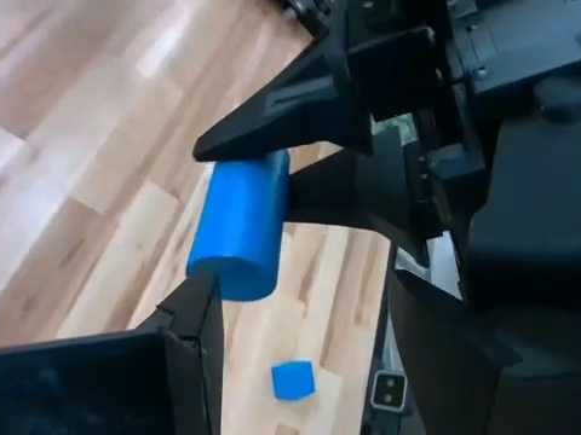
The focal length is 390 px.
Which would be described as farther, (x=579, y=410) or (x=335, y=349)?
(x=335, y=349)

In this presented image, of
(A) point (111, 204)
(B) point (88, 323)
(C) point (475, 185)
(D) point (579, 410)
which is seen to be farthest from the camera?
(A) point (111, 204)

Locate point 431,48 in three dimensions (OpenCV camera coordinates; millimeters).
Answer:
(37, -44, 101)

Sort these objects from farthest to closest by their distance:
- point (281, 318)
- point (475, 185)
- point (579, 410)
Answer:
point (281, 318) → point (475, 185) → point (579, 410)

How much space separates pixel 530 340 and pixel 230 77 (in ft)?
1.448

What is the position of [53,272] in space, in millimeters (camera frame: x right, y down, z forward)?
(-173, 40, 290)

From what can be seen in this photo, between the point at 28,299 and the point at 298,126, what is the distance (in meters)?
0.253

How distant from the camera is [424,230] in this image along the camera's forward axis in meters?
0.147

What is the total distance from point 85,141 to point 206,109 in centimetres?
13.3

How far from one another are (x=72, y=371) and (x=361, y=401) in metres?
0.507

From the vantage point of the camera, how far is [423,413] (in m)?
0.084

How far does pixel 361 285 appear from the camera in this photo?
53.7 cm

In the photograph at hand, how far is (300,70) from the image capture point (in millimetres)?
136

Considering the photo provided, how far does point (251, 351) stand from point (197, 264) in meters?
0.293

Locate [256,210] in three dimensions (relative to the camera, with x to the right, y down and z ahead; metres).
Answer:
(-0.012, -0.002, 0.134)

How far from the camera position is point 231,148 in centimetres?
14.2

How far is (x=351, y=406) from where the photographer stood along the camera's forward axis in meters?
0.472

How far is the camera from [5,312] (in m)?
0.266

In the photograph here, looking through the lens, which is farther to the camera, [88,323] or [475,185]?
[88,323]

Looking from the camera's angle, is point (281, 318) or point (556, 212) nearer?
point (556, 212)

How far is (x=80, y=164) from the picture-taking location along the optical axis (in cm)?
32.0

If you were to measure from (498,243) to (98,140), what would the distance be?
0.335m

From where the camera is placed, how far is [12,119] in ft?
0.964
